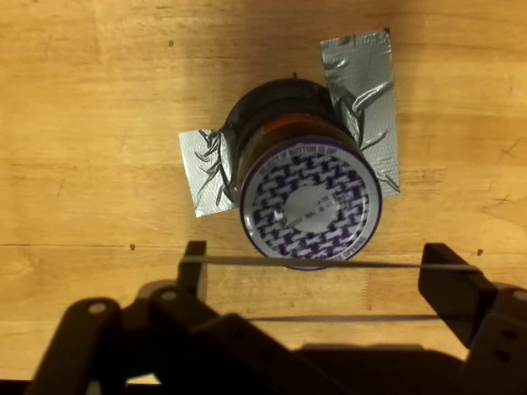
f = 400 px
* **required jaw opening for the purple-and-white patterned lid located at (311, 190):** 6.3 cm.
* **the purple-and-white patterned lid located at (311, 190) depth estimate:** 17.7 cm.
